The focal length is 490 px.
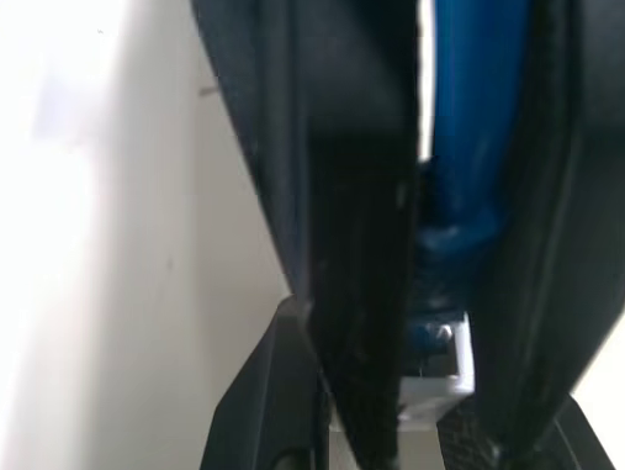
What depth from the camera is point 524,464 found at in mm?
59

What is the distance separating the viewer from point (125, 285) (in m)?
0.127

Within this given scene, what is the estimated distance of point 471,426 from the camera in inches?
2.66

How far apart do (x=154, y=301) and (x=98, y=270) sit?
0.060 feet

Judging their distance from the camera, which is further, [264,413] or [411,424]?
[411,424]

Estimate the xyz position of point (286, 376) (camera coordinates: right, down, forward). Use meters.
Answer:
(-0.003, 0.019, 0.065)

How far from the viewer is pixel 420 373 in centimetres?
7.1

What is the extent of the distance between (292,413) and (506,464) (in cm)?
2.8

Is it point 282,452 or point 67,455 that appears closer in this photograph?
point 282,452

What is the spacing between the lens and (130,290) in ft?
0.416

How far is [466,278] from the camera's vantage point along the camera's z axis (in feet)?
0.184

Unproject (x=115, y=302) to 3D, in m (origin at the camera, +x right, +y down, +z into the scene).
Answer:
(-0.050, 0.017, 0.125)

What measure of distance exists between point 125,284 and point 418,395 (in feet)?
0.285

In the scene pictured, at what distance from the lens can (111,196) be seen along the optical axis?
0.139 metres

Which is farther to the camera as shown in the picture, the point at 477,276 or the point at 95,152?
the point at 95,152

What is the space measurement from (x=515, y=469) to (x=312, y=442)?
0.088 feet

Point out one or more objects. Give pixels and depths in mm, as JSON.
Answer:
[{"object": "white coupler", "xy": [437, 371], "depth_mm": 70}]

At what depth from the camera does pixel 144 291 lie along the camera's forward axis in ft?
0.414
